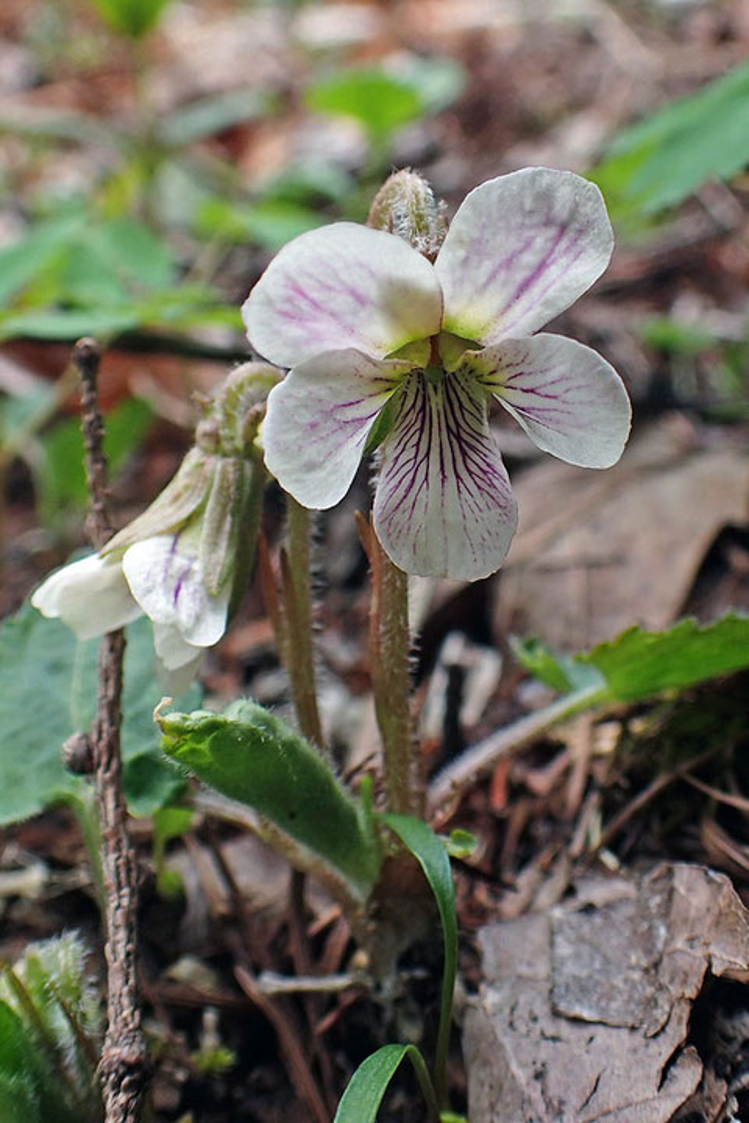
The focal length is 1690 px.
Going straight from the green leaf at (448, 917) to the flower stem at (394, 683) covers 17 mm.
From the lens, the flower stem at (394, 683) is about 111 mm away.
